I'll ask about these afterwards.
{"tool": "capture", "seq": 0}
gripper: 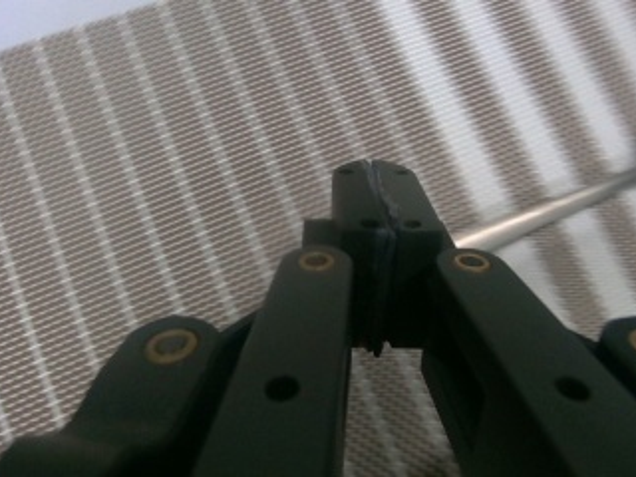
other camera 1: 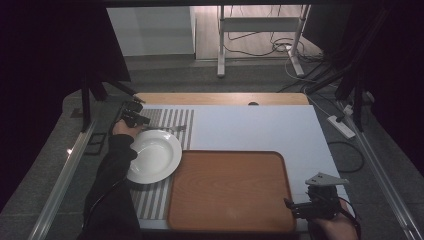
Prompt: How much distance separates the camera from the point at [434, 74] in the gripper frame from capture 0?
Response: Roughly 13.1 cm.

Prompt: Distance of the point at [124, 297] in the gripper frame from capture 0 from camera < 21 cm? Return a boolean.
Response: True

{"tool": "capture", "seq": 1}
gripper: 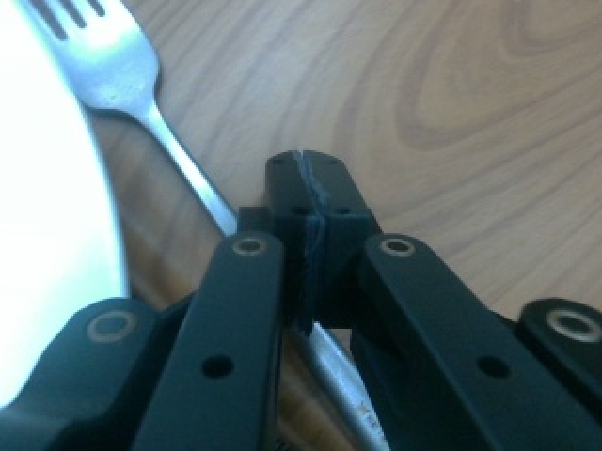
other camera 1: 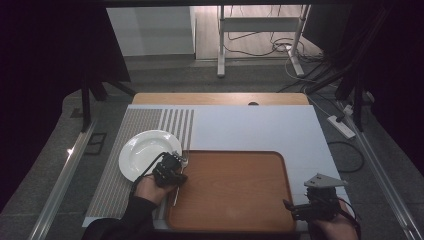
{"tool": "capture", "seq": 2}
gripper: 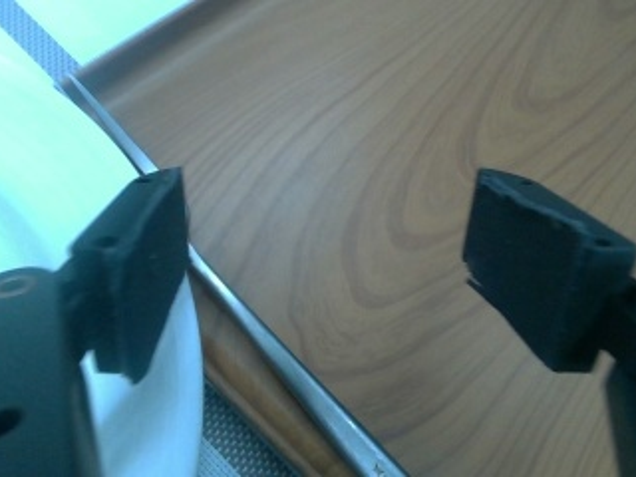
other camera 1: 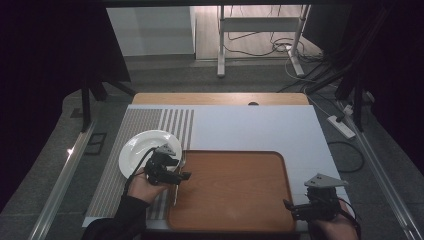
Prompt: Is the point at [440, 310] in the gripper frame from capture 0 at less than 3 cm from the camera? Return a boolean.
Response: False

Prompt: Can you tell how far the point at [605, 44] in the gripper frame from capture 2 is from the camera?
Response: Roughly 22.5 cm from the viewpoint.

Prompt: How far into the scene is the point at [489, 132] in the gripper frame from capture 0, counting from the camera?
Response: Approximately 12.8 cm.

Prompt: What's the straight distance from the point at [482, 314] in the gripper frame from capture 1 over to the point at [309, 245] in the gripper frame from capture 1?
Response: Approximately 3.4 cm.

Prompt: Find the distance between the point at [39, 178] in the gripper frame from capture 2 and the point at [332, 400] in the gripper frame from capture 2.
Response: approx 10.9 cm

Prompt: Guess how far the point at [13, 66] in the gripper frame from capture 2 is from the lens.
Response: Its depth is about 12.1 cm.

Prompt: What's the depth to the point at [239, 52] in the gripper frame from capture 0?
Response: It's 13.0 cm away.

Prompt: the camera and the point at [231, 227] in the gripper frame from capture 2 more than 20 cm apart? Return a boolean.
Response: False

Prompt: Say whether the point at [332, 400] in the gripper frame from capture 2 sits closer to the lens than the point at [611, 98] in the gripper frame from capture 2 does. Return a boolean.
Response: True

